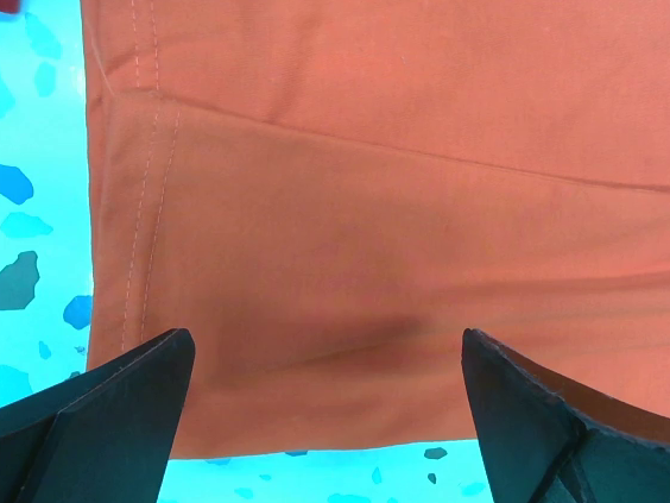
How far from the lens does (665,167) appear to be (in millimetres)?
190

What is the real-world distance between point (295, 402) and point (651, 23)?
208 millimetres

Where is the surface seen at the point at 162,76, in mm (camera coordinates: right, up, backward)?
(-60, 61, -165)

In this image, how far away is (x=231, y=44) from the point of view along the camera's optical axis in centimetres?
16.5

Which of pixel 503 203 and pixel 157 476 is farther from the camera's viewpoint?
pixel 503 203

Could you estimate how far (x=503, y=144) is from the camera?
0.18 meters

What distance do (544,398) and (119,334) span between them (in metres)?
0.15

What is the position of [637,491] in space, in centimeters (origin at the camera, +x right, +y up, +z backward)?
(4.0, -3.2, -5.8)

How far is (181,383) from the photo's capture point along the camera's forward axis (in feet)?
0.45

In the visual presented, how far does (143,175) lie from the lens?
0.555 feet

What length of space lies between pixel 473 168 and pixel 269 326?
10.1 centimetres

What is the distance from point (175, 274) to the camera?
176mm

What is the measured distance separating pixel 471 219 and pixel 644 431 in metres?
0.12

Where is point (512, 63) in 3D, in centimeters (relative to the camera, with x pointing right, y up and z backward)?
(6.8, 7.2, -17.6)

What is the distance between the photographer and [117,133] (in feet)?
0.55

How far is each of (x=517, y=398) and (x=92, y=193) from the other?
0.15 m

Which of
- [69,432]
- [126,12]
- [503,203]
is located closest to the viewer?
[69,432]

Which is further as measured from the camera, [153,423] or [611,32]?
[611,32]

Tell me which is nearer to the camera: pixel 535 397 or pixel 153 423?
pixel 535 397

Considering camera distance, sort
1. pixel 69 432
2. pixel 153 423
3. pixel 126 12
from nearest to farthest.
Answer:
pixel 69 432, pixel 153 423, pixel 126 12

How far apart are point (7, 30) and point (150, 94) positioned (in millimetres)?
48

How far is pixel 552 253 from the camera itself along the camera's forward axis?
190 mm

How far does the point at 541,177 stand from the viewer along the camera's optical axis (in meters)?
0.18
